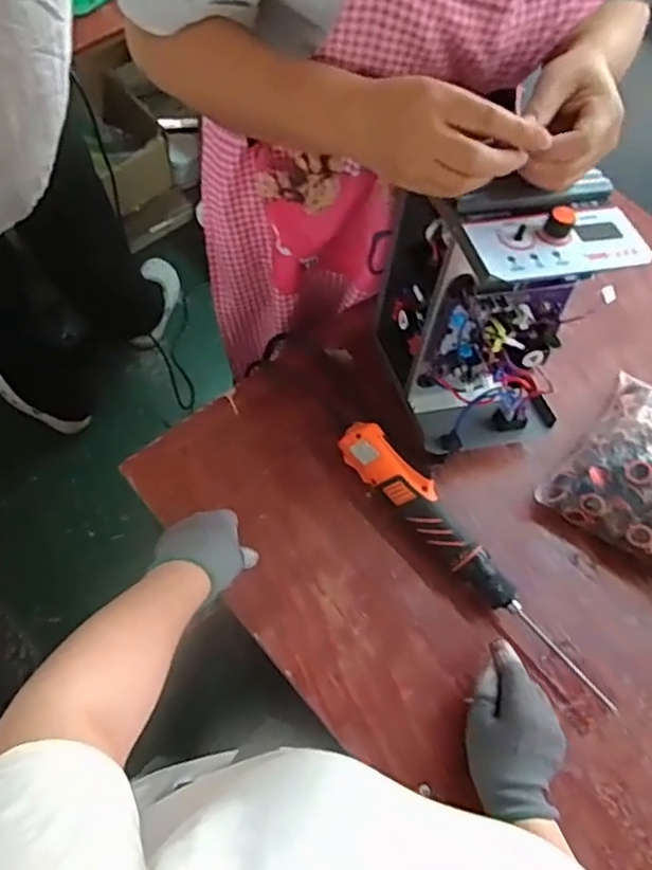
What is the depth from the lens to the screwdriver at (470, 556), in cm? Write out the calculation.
Edges: (347, 427), (616, 708)
Actual span across the view ≈ 39.0 cm
Apparent span = √((616 − 347)² + (708 − 427)²) = 389 px
Focal length ≈ 660 px
Depth = focal length × actual span / apparent span = 660 × 39.0 / 389 = 66.2 cm
